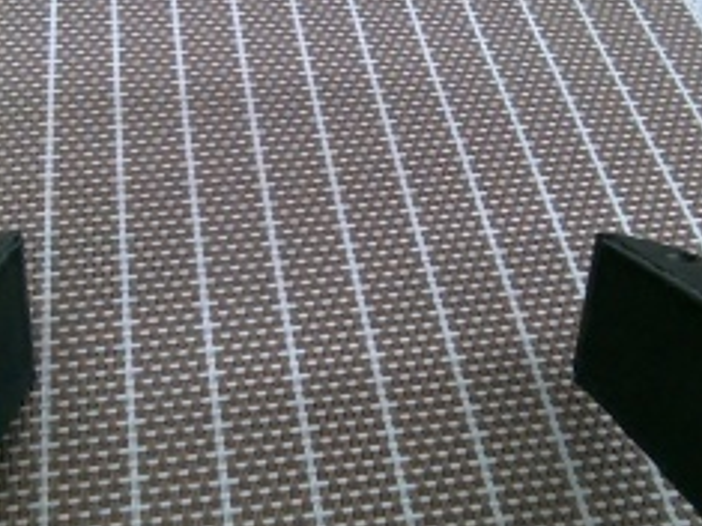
### Can you tell how far the spot at pixel (694, 407) is from the camera?
Options: 7.8 cm | 3.6 cm
7.8 cm

### Can you tell how far the spot at pixel (673, 267) is from the camera?
Options: 8.3 cm | 4.7 cm | 14.7 cm | 26.2 cm
8.3 cm

### Can you tell how far the spot at pixel (554, 198) is from the camera?
Options: 6.1 cm | 12.5 cm | 2.9 cm
12.5 cm

### Can you tell how far the spot at pixel (548, 449) is from the camera?
Options: 33.2 cm | 10.4 cm | 18.6 cm
10.4 cm

### Can you tell how far the spot at pixel (126, 485) is from the camera?
Options: 34.3 cm | 9.0 cm | 17.6 cm
9.0 cm

